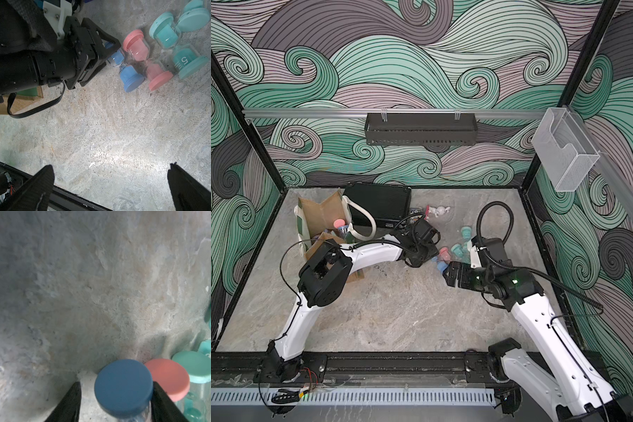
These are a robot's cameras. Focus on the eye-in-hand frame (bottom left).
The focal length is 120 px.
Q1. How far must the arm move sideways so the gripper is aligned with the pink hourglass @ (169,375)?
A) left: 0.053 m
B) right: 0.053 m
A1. B) right: 0.053 m

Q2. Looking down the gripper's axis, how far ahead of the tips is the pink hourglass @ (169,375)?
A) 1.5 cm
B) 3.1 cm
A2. A) 1.5 cm

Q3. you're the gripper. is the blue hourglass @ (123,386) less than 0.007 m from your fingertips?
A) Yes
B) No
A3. B) No

